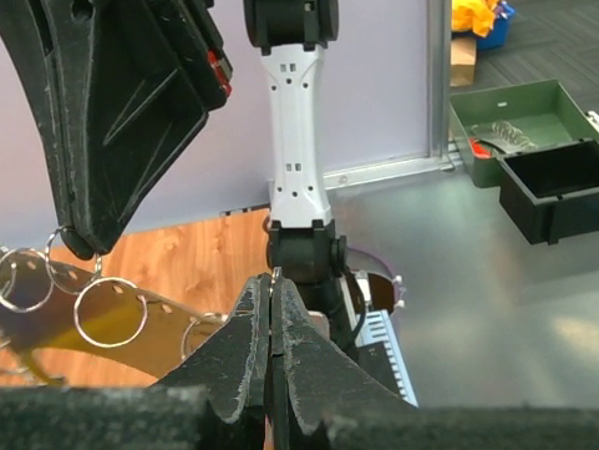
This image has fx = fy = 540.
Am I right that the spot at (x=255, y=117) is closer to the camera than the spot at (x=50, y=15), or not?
no
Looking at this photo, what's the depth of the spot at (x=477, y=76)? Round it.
296 cm
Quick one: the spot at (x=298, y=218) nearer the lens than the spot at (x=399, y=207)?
yes
